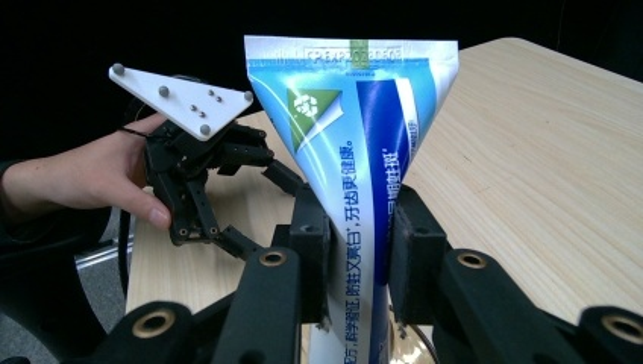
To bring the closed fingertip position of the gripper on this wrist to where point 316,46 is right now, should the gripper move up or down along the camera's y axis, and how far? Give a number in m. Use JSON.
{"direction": "up", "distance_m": 0.044}

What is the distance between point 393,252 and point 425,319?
1.7cm

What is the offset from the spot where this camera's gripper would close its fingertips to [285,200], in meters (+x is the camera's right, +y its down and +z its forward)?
(-0.044, 0.010, 0.220)

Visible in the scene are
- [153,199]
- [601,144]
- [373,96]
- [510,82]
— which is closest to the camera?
[373,96]

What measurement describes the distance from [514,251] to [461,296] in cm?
23.1

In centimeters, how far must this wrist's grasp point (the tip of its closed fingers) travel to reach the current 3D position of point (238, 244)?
16.3

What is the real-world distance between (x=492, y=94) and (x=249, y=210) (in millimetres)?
326

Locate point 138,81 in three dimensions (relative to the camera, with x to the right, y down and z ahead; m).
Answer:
(-0.116, -0.065, 0.210)

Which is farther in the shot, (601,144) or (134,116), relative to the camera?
(601,144)

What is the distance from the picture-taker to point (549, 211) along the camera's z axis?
27.3 centimetres

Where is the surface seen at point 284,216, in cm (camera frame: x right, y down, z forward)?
(-3.4, 3.2, 31.7)

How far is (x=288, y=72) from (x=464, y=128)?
0.335m

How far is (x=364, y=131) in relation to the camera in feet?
0.263

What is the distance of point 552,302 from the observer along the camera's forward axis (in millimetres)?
221

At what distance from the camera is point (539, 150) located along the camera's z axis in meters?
0.325

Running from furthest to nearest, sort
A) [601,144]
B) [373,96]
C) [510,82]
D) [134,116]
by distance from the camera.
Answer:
[510,82] > [601,144] > [134,116] > [373,96]

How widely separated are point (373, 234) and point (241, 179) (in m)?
0.300

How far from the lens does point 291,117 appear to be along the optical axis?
81mm

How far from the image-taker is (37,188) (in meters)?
0.270

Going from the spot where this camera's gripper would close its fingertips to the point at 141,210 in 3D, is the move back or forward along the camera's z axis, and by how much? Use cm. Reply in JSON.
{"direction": "forward", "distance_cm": 13.1}

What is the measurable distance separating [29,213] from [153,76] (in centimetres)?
19.2

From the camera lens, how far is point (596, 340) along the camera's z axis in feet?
0.176

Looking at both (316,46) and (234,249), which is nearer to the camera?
(316,46)

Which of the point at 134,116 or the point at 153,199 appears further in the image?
the point at 134,116

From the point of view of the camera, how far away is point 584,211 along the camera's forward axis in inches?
10.56

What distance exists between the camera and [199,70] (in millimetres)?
782

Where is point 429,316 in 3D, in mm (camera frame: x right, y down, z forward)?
(26, 32, 78)
